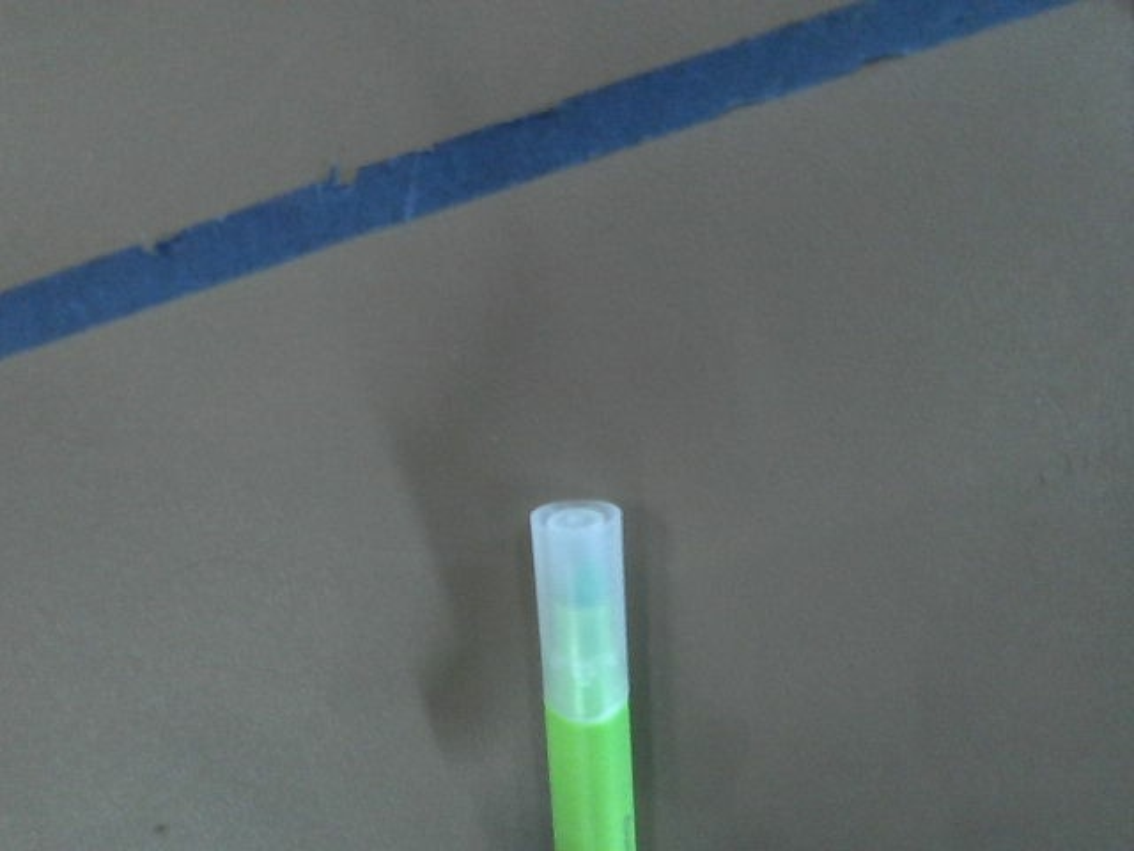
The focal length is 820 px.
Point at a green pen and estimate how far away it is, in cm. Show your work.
Location: (590, 708)
Edge pixels: (543, 679), (628, 674)
Size in the image = √((628 - 543)² + (679 - 674)²) = 85 px
Real size ≈ 1.5 cm
Distance from the camera = focal length × real size / size in the image = 820 × 1.5 / 85 = 14.5 cm
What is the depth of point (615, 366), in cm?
14.5
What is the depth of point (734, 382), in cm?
14.7
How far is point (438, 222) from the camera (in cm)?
13.8
